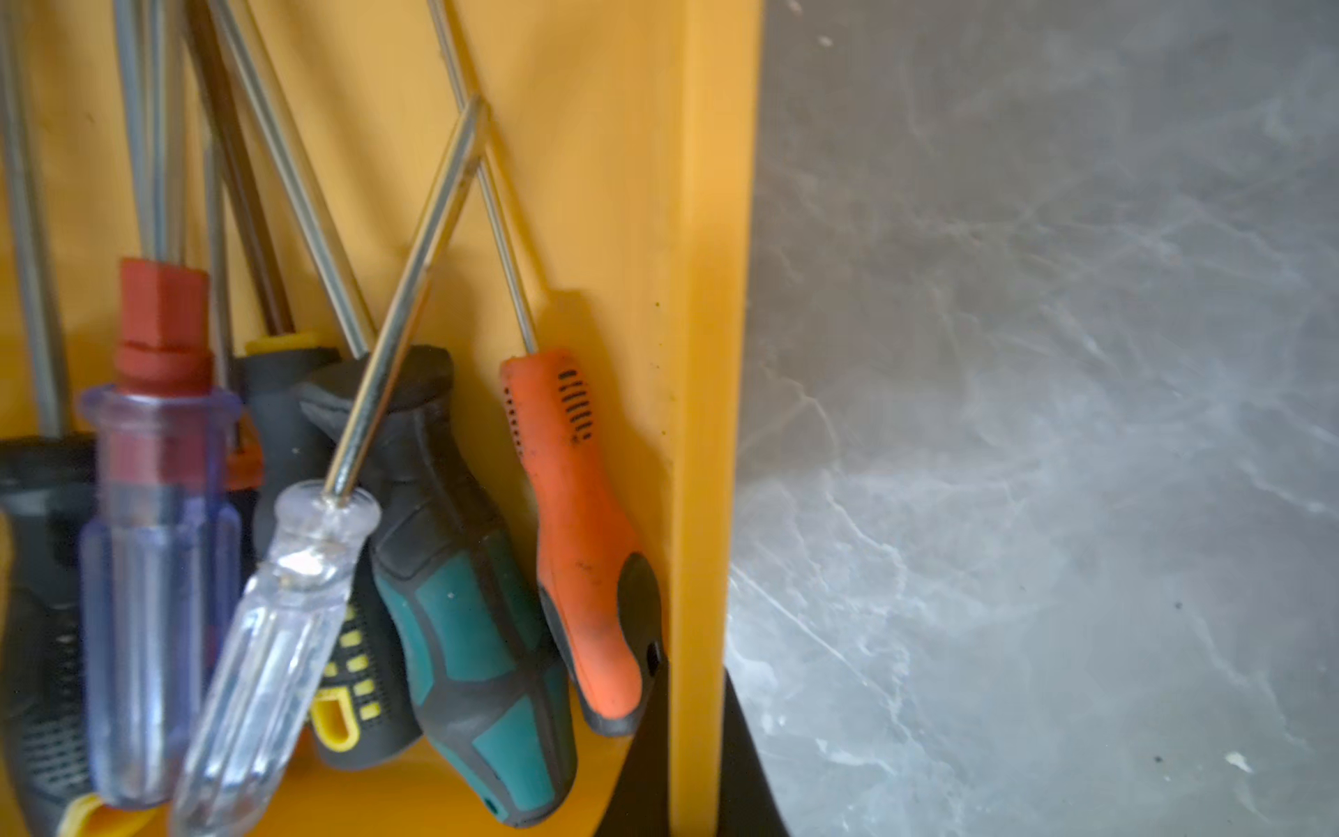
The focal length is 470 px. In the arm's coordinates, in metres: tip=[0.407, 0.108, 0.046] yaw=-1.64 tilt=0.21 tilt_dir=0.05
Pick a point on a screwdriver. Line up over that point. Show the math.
Screwdriver: pixel (597, 577)
Where the gripper would land: (683, 568)
Gap right in the image ≈ -0.018 m
Gap up in the image ≈ 0.017 m
Image right, in the arm's axes = (cos(yaw), sin(yaw)) = (cos(-1.64), sin(-1.64)) = (-0.069, -0.998)
Image up, in the arm's axes = (-sin(yaw), cos(yaw)) = (0.998, -0.069)
Move = gap right × image right + gap up × image up = -0.018 × (-0.069, -0.998) + 0.017 × (0.998, -0.069) = (0.018, 0.017) m
Target = tip + move = (0.407, 0.108) + (0.018, 0.017) = (0.425, 0.125) m
Distance to move = √(0.018² + 0.017²) = 0.025 m
Lined up to begin with (within 0.02 m)? 0.025 ≥ 0.02, so no
